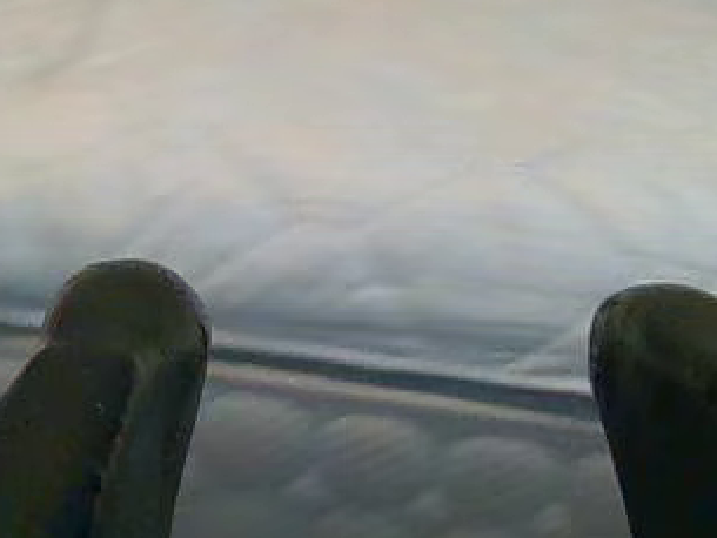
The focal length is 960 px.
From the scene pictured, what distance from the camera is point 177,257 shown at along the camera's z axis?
0.493 meters

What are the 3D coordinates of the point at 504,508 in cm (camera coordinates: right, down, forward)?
(8.1, 13.3, 53.8)

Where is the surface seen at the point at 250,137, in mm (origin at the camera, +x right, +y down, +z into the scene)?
(-63, -77, 552)

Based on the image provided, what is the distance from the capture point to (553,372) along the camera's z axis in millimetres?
496

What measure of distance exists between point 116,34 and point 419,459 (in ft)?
1.200

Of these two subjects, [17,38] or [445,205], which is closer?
[445,205]

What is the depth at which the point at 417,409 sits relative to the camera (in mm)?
505

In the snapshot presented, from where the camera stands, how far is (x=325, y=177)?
52.7 cm

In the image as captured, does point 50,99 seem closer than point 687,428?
No

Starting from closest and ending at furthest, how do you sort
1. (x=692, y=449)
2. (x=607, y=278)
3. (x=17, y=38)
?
(x=692, y=449) < (x=607, y=278) < (x=17, y=38)

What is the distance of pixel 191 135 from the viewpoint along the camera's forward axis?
0.548m

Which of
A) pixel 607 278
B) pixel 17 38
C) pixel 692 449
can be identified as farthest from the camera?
pixel 17 38

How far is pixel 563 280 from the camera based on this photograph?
0.501 m

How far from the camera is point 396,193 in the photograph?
1.712 ft

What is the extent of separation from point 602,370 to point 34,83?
21.37 inches

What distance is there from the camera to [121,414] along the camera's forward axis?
70 mm

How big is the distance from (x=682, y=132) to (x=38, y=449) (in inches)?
23.56

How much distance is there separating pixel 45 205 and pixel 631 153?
13.45 inches

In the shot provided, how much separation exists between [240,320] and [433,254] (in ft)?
0.347

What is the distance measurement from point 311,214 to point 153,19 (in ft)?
0.901

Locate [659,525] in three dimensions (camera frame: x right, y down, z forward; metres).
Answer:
(0.028, 0.024, 0.090)

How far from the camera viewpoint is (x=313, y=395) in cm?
50.1

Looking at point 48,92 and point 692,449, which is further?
point 48,92
